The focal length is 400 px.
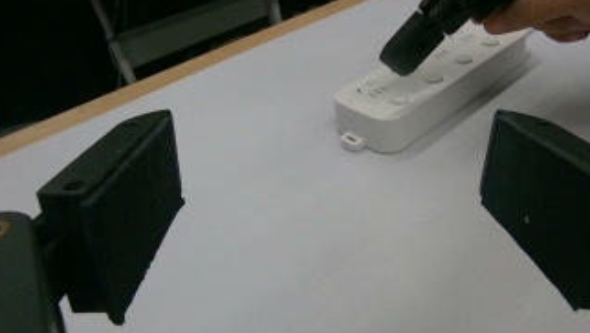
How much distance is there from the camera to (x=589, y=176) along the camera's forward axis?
0.073 metres

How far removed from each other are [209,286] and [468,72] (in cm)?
25.9

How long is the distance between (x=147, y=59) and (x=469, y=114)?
3.889ft

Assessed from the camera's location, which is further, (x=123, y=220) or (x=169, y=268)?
(x=169, y=268)

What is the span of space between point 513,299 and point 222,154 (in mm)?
239

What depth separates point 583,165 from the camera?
0.075 meters

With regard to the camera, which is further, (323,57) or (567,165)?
(323,57)

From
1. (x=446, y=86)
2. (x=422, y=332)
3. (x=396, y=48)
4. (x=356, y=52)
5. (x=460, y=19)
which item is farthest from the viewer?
(x=356, y=52)

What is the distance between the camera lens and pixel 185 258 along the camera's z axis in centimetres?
25.8

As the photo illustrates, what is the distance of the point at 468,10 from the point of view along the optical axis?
0.791 feet

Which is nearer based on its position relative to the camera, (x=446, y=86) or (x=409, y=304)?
(x=409, y=304)

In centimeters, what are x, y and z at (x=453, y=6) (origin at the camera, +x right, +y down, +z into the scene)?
(10.1, -10.2, 24.6)

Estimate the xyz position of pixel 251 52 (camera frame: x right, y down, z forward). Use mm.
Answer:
(-56, -151, 518)

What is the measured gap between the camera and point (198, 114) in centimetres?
40.8

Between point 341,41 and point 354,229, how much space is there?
1.038ft

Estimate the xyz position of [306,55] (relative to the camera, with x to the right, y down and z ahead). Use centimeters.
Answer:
(1.5, -13.5, 47.8)

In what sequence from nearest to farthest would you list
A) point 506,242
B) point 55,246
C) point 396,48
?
point 55,246 < point 506,242 < point 396,48

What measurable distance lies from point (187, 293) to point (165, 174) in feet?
0.525

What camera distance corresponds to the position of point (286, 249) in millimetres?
250

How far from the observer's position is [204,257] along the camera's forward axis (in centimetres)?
25.7

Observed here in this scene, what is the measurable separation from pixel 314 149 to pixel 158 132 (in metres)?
0.239

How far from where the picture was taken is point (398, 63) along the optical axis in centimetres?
27.8

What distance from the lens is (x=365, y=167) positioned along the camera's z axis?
11.76 inches
